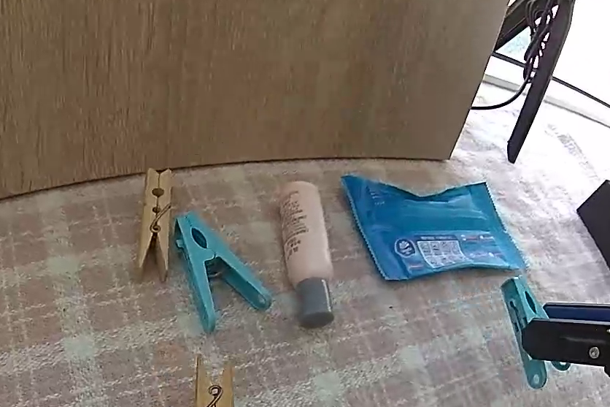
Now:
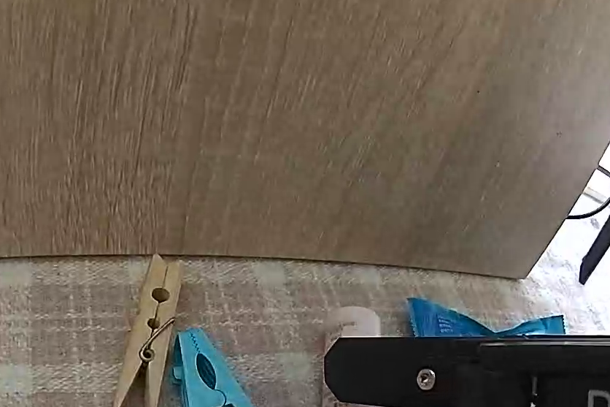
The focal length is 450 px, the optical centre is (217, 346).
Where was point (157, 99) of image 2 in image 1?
[136, 62]
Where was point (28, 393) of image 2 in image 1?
[75, 271]
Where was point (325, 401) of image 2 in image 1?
[286, 247]
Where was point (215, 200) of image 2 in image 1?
[185, 125]
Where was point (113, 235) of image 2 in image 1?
[117, 161]
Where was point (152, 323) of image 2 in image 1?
[155, 209]
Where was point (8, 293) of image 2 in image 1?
[47, 213]
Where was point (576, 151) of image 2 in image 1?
[464, 49]
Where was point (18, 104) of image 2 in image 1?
[43, 78]
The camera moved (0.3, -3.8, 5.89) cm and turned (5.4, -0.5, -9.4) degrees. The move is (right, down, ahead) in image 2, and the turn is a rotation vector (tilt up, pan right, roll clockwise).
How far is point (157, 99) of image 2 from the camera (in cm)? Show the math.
Match in image 1: (136, 62)
Lens distortion: too large to triangulate
Depth ≈ 11.4 cm
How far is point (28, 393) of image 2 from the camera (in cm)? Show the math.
Match in image 1: (75, 271)
Lens distortion: too large to triangulate
Depth ≈ 12.8 cm
